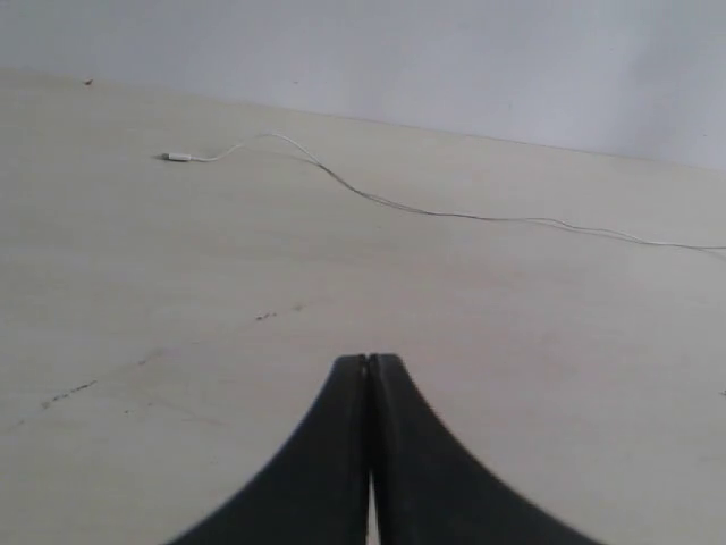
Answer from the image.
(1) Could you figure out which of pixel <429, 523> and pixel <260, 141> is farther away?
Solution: My answer is pixel <260, 141>.
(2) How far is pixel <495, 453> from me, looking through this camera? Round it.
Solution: 0.32 m or so.
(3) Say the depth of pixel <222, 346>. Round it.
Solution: 0.35 m.
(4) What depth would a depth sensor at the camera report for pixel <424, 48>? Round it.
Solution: 0.61 m from the camera.
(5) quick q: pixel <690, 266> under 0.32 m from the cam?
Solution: no
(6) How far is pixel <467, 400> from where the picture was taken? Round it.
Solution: About 0.34 m.
